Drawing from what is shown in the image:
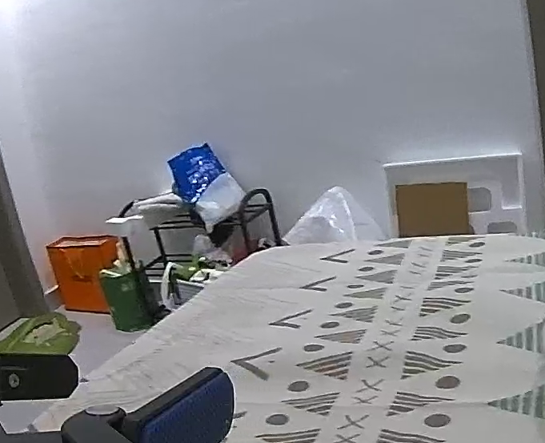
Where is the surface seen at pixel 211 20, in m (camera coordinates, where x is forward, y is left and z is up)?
(2.157, 0.253, 0.743)

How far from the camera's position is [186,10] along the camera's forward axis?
219.5 cm

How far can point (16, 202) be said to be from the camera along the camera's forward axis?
285.3 centimetres

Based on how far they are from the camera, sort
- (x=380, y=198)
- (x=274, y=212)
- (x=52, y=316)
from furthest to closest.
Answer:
(x=52, y=316), (x=274, y=212), (x=380, y=198)

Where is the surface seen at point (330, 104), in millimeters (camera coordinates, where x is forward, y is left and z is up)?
(2043, -195, 405)

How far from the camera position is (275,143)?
2.196m

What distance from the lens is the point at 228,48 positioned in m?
2.163

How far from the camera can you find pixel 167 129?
241.0 centimetres

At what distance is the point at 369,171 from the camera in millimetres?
2053

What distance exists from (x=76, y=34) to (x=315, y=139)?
1.247 m

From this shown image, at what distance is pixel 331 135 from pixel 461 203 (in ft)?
1.685

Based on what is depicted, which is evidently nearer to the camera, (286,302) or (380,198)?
(286,302)

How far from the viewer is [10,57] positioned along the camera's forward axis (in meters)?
2.733

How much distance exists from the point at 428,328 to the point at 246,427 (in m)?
0.186

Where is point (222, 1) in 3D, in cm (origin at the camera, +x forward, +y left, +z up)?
(210.7, 21.1, 80.2)

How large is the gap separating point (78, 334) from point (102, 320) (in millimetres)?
146

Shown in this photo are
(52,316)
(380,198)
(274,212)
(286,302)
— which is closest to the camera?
(286,302)

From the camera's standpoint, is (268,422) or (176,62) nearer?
(268,422)

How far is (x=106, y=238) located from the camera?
103.95 inches

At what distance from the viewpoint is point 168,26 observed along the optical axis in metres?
2.256

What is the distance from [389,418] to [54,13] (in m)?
2.630

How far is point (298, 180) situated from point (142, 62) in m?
0.832
